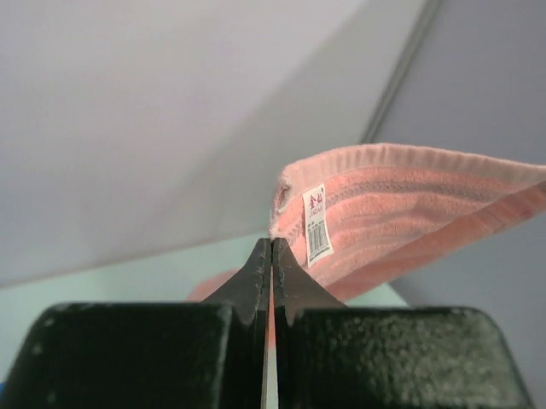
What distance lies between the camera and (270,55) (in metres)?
0.662

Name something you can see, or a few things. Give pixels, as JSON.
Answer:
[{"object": "towel", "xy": [401, 204]}]

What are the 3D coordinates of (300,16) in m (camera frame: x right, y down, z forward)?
(0.053, -0.356, 0.642)

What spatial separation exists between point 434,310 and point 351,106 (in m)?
0.924

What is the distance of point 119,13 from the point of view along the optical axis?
0.482 metres

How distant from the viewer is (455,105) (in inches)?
33.33

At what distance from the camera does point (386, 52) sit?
0.842m

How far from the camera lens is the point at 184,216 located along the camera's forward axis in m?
0.814

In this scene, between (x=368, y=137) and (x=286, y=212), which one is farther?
(x=368, y=137)

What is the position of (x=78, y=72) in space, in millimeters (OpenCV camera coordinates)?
(-290, -195, 502)

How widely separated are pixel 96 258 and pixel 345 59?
719 mm

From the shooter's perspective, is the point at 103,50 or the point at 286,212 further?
the point at 103,50

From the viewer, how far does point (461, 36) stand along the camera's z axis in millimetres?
805

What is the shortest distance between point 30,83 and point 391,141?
880mm

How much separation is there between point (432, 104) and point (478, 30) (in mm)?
186

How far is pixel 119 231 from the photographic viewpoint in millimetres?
732

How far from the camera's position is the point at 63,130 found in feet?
1.779
